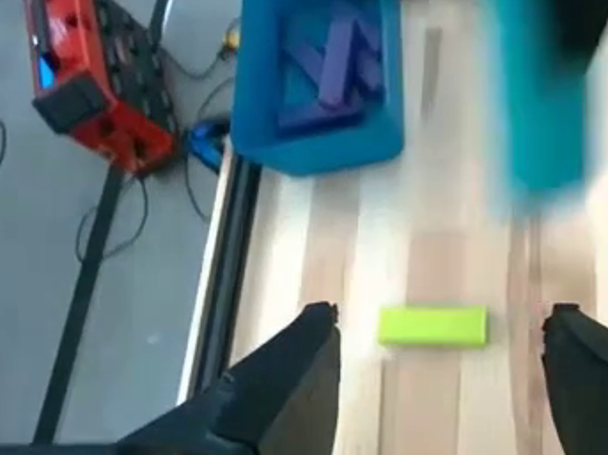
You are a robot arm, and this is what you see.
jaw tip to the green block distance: 29 centimeters.
